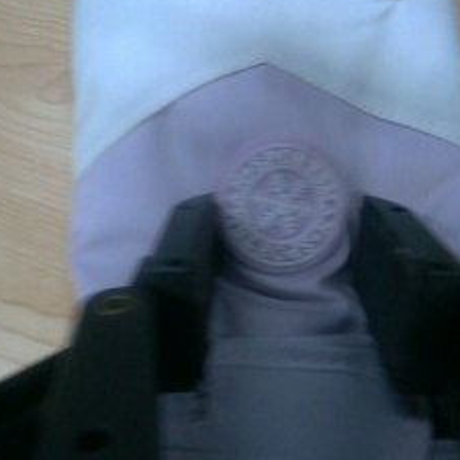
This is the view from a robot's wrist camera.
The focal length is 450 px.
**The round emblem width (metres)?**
0.029

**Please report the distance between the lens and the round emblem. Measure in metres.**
0.097

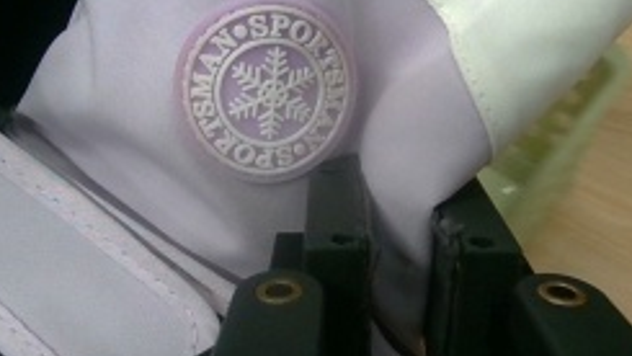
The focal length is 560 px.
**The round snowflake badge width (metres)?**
0.028

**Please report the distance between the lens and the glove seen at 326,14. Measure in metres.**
0.088

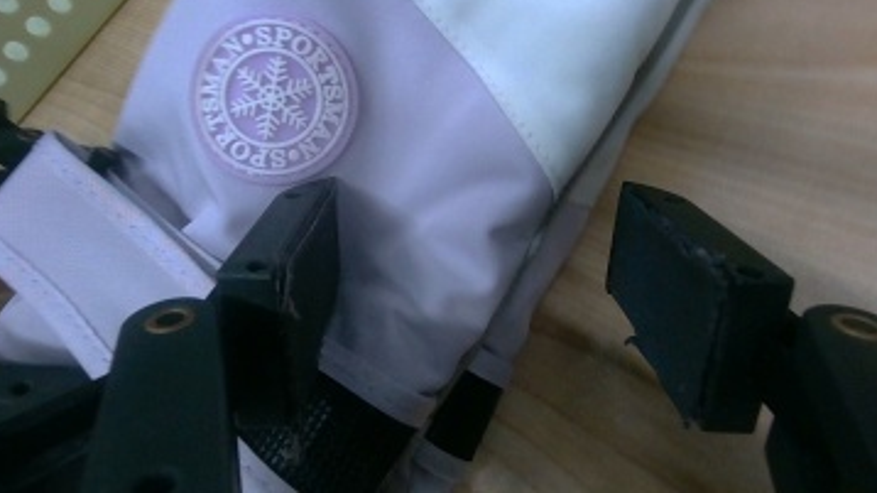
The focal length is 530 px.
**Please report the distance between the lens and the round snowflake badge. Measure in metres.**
0.101

